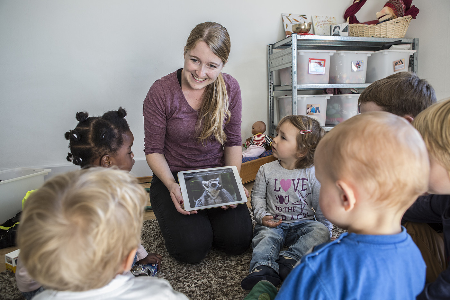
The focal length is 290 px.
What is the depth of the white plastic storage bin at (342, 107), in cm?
233.8
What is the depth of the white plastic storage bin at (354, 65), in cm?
224.2
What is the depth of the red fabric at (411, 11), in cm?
216.8
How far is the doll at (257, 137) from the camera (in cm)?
229.1
